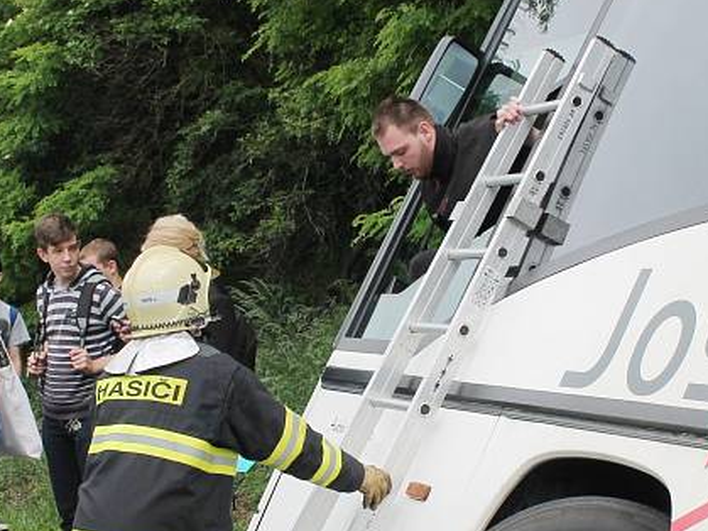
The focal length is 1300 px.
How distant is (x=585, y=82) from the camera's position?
3.90 metres

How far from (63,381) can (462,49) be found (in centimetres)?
258

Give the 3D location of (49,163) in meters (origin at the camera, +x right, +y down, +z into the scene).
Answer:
(-3.14, -1.05, 13.47)

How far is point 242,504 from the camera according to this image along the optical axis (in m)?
8.37

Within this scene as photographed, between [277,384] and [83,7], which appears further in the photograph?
[83,7]

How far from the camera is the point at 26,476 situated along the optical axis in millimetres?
10080

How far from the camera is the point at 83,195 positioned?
40.9ft

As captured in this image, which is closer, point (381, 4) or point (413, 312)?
point (413, 312)

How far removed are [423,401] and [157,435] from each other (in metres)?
0.79

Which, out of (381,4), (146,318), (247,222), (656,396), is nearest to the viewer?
(656,396)

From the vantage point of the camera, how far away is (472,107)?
4750mm

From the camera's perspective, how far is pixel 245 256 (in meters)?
12.4

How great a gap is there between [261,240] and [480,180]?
26.2 ft

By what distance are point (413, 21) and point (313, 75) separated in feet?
6.54

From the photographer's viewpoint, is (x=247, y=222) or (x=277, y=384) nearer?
(x=277, y=384)

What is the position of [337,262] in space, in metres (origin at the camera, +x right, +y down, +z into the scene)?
(-0.16, -0.02, 12.05)

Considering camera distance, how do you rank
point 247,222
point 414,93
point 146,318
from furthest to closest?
point 247,222
point 414,93
point 146,318

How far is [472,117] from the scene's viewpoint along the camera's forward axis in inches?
187

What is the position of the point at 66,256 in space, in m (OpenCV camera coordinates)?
(-1.39, -0.05, 6.29)

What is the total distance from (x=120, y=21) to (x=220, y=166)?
5.55ft

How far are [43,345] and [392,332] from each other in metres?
2.62

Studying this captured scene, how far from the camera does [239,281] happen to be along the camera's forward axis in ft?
40.8

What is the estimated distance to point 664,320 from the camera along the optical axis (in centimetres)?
321
